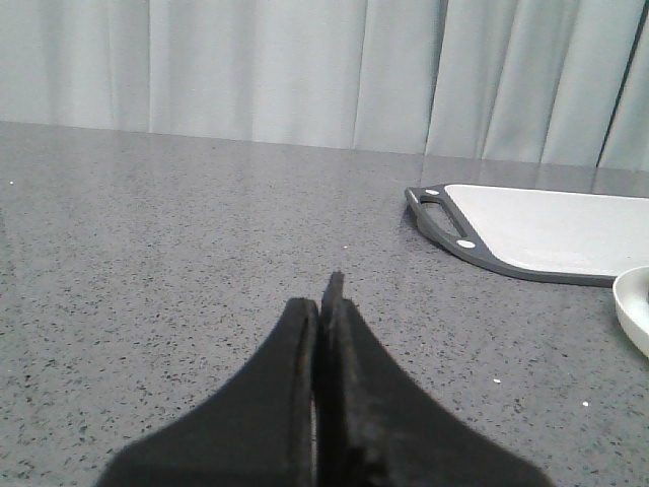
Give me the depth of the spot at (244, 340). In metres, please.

0.285

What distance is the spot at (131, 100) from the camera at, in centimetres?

75.5

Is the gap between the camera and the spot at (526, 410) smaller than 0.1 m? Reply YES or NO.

NO

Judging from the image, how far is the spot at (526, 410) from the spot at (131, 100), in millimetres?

697

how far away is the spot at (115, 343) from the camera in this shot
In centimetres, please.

27.4

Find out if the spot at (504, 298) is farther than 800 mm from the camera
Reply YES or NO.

NO

